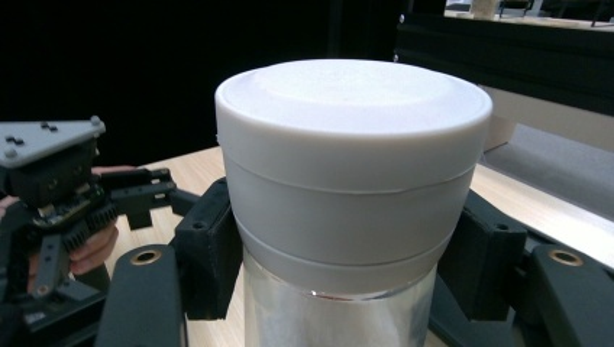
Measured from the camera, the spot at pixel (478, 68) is 35 cm away.
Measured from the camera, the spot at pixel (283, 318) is 8 cm away.
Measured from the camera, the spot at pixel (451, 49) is 36 cm away.
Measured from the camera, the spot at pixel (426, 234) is 7 cm away.
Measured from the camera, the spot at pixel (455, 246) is 8 cm away.
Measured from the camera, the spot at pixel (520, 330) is 7 cm away.
